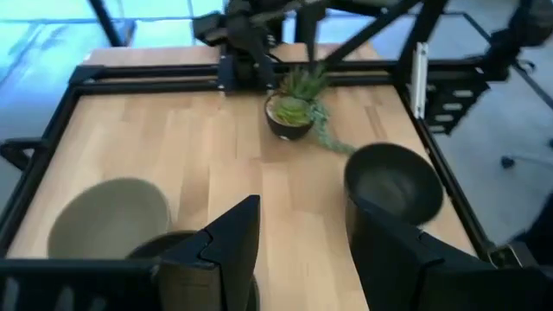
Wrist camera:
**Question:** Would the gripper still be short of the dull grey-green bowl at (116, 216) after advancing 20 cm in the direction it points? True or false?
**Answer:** true

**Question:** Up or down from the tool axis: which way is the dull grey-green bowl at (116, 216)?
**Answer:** For pointing at the dull grey-green bowl at (116, 216), the required vertical shift in the gripper's own frame is down.

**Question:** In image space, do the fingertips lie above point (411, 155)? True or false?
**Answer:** False.

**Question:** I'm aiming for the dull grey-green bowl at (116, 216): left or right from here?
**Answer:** Left for the dull grey-green bowl at (116, 216).

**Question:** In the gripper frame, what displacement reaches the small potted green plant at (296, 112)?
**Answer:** Shift 2.0 cm to the right, 4.0 cm down and 40.8 cm forward.

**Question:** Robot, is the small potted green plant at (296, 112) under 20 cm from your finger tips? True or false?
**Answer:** false

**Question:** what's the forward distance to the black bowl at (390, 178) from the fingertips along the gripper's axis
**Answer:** 35.0 cm in the pointing direction.

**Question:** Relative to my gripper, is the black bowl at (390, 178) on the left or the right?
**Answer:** From what I can see, right.

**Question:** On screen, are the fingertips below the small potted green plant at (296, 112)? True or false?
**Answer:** True.

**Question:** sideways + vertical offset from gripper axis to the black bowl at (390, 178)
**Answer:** The alignment correction needed for the black bowl at (390, 178) in the tool frame is 18.4 cm to the right and 14.4 cm down.

